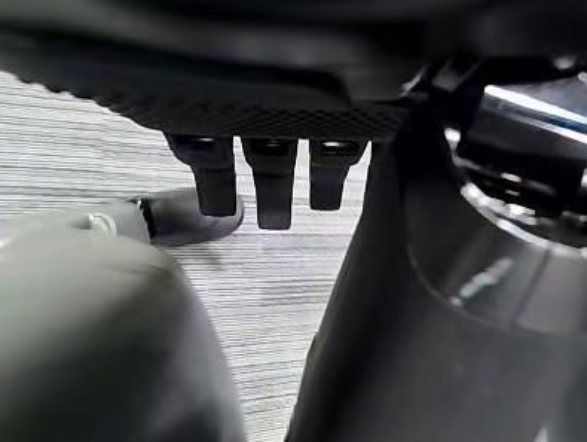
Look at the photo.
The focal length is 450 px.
the surface at (483,328) distance from viewpoint (cm) ... 7.1
more remote of the surface at (494,404) and the surface at (266,249) ... surface at (266,249)
Euclidean the surface at (234,302)–the surface at (483,328) (cm) ... 57.0
Euclidean distance the surface at (266,249) to the surface at (446,387) (cm) ... 56.8
depth of the surface at (446,387) (cm) ... 8.0
the surface at (234,302) compared to the surface at (428,362), nearer ... surface at (428,362)
dist the surface at (494,404) to the surface at (238,332) (cm) ... 56.2
the surface at (238,332) z-depth (cm) ... 61.7
